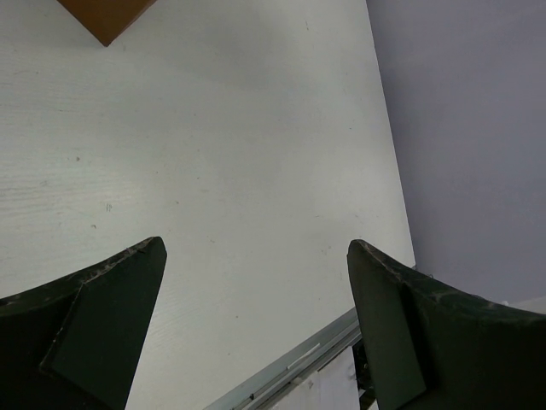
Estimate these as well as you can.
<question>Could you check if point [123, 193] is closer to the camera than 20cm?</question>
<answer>nope</answer>
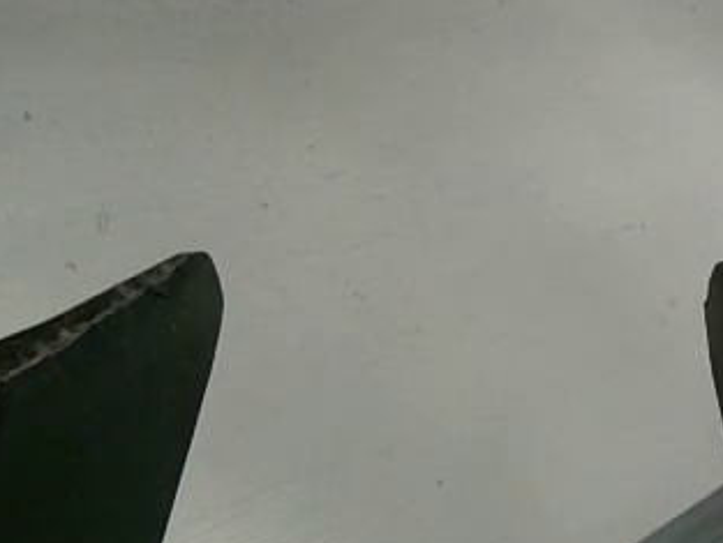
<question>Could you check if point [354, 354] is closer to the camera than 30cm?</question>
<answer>nope</answer>
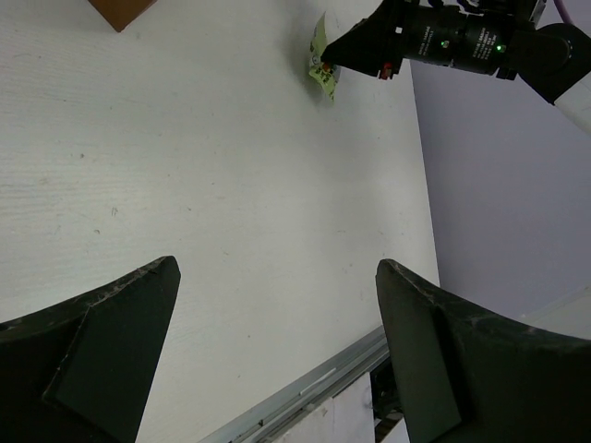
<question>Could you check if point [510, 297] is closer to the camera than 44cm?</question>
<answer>nope</answer>
